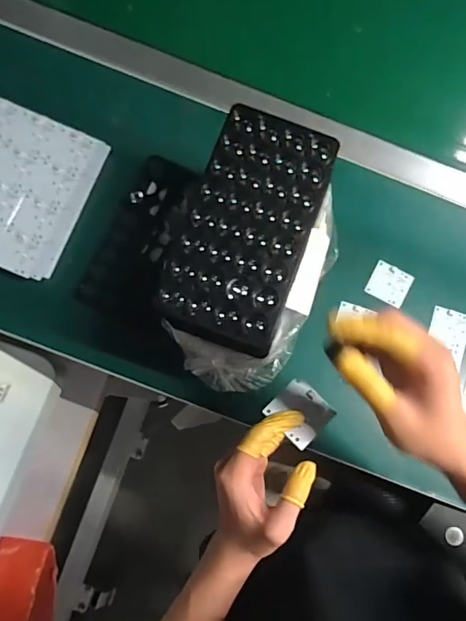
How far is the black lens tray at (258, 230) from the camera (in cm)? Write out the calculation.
Opposite edges: (282, 118), (203, 339)
Real size ~ 19.9 cm
Apparent size = sqrt((282 - 203)**2 + (339 - 118)**2) = 235 px
Focal length ~ 440 px
Depth = focal length * real size / apparent size = 440 * 19.9 / 235 = 37.3 cm
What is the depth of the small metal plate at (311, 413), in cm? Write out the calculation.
Opposite edges: (279, 393), (319, 433)
Real size ~ 4.8 cm
Apparent size = sqrt((319 - 279)**2 + (433 - 393)**2) = 57 px
Depth = focal length * real size / apparent size = 440 * 4.8 / 57 = 37.1 cm
